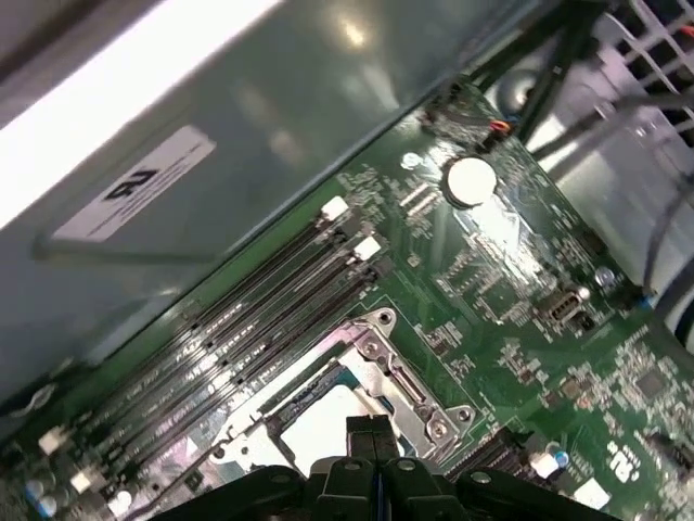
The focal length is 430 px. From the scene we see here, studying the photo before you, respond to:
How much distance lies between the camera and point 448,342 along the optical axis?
190mm

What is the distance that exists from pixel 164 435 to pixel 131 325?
51mm

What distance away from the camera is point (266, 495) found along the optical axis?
91mm

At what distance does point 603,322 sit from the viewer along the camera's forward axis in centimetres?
19.1

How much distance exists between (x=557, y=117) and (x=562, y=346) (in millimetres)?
109

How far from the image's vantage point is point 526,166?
190 mm

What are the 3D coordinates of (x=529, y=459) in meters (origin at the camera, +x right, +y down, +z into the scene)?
(0.076, 0.080, 0.175)

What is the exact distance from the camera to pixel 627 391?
0.629 feet

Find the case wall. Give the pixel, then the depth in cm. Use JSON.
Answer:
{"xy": [217, 129], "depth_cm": 8.0}

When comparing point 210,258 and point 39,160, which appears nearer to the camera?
point 39,160

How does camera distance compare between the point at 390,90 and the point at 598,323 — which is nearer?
the point at 390,90

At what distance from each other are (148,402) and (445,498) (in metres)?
0.144

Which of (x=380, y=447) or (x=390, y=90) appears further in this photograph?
(x=390, y=90)

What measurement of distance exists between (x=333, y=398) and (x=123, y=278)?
0.100 meters

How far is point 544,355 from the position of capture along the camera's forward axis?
19.1 cm

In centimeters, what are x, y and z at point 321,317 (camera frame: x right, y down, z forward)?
(-1.0, 2.3, 18.7)

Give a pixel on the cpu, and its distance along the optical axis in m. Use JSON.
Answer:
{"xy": [315, 428], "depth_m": 0.180}

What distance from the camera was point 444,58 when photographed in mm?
158

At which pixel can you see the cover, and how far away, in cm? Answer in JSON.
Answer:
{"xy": [407, 386], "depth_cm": 18.4}

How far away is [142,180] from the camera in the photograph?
0.076 m
